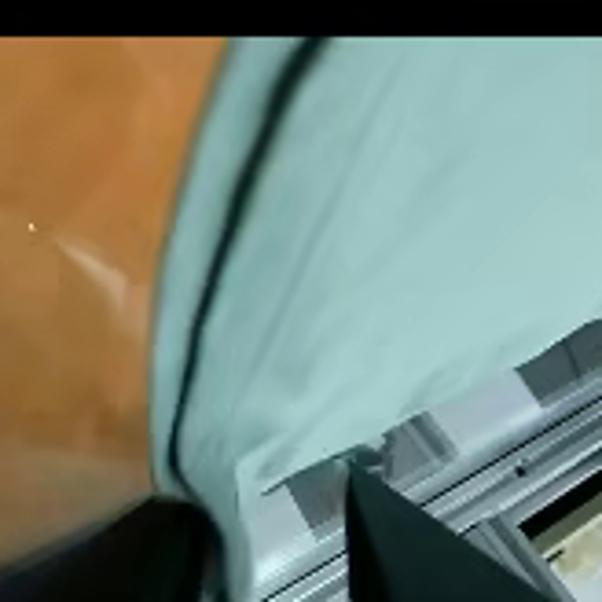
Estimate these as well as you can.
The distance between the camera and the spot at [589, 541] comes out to 1.76 m.
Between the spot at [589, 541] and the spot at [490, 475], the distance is 1.46 m.
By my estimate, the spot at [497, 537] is 0.43 m from the camera.
